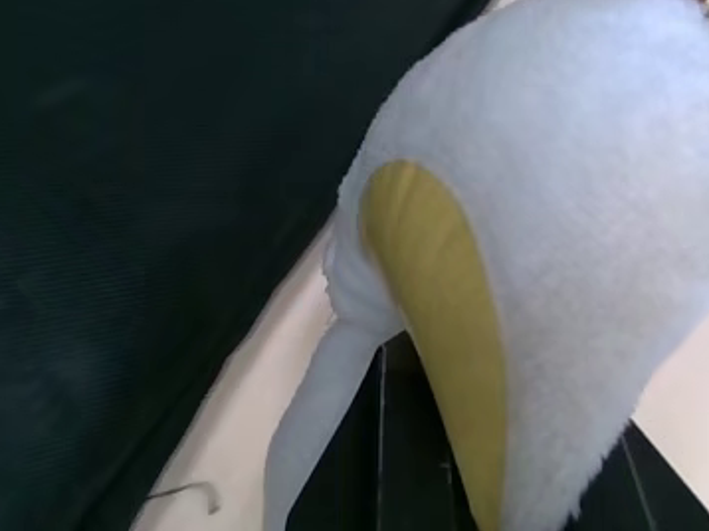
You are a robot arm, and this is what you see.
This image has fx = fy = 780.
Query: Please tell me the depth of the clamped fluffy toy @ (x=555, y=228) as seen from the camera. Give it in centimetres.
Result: Around 5.8 cm.
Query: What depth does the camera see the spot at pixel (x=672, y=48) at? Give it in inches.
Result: 2.4 in or so.
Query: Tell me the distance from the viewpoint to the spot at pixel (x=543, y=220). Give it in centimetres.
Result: It's roughly 5.8 cm from the lens.
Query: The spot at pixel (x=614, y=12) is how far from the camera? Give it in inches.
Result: It's 2.5 in away.
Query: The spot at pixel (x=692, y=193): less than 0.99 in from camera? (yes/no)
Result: No
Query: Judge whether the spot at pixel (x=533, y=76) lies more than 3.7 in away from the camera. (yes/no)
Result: No
